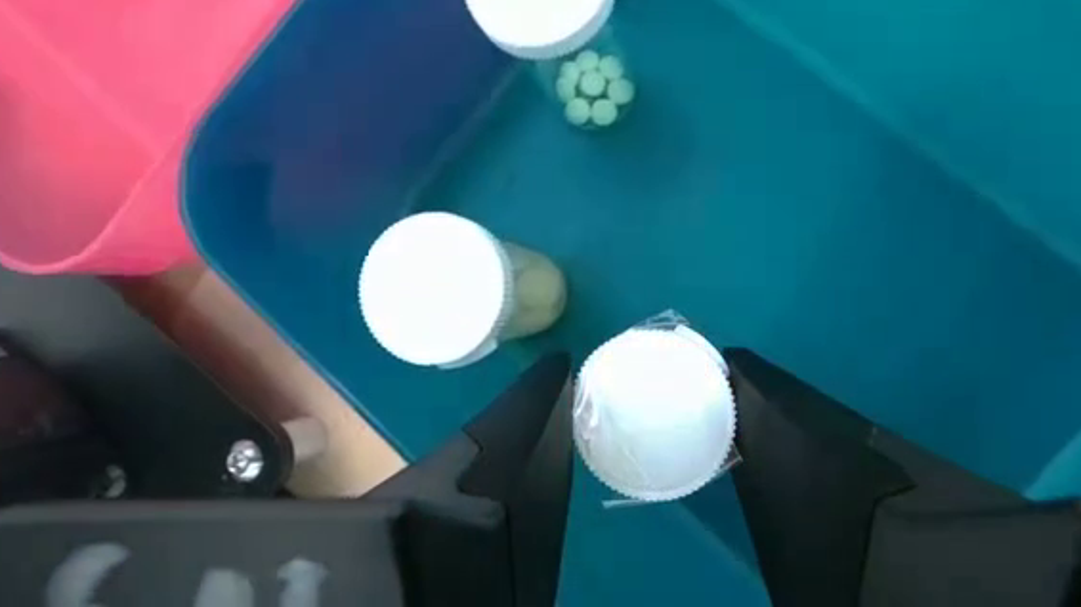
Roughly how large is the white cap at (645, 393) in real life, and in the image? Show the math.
Physical span ~ 2.5 cm
Endpoints: (618, 334), (692, 493)
Apparent span = sqrt((692 - 618)**2 + (493 - 334)**2) = 175 px
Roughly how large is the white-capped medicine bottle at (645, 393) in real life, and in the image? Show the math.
Physical span ~ 2.5 cm
Endpoints: (618, 334), (692, 493)
Apparent span = sqrt((692 - 618)**2 + (493 - 334)**2) = 175 px
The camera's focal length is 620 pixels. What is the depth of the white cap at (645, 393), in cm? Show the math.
Distance = focal length * physical span / apparent span = 620 * 2.5 / 175 = 8.9 cm
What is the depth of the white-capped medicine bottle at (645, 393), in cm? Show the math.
Distance = focal length * physical span / apparent span = 620 * 2.5 / 175 = 8.9 cm
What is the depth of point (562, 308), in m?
0.163
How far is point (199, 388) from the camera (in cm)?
15.7
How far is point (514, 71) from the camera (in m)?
0.172
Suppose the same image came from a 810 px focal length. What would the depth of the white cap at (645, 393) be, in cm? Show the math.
Distance = focal length * physical span / apparent span = 810 * 2.5 / 175 = 11.6 cm
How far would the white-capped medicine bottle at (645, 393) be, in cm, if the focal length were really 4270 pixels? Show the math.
Distance = focal length * physical span / apparent span = 4270 * 2.5 / 175 = 61.0 cm
